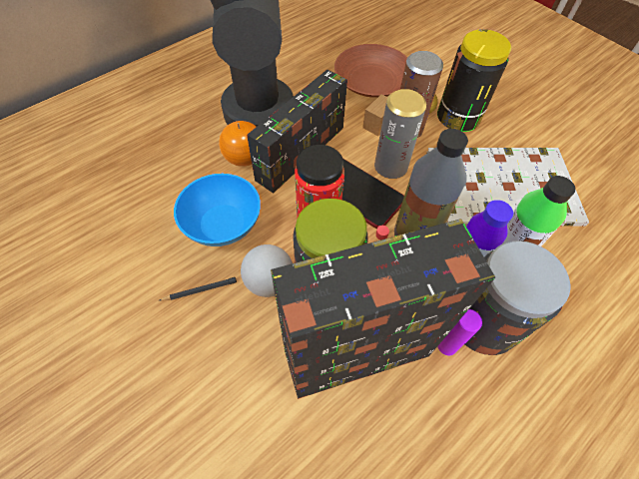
For the log: distance between the jar seen at (518, 296) and the bowl seen at (371, 69) in inches? 21.3 in.
For the log: distance between the bottle seen at (540, 212) and the can seen at (398, 133) in inches? 8.0 in.
For the log: distance between the surface at (130, 207) and the surface at (635, 396) in inches? 27.7 in.
For the log: distance between the surface at (488, 244) and the surface at (519, 173) in inches? 8.8 in.
For the log: distance between the surface at (245, 183) and the surface at (310, 374) in inches? 11.8 in.
How far is the bottle seen at (540, 212) from me, looking through this camera in inches? 19.6 in.
What's the camera's distance to the bowl seen at (371, 69) in inches? 31.3 in.
In terms of distance to the camera, which is greater: the jar seen at (518, 296) or the can seen at (398, 133)? The can.
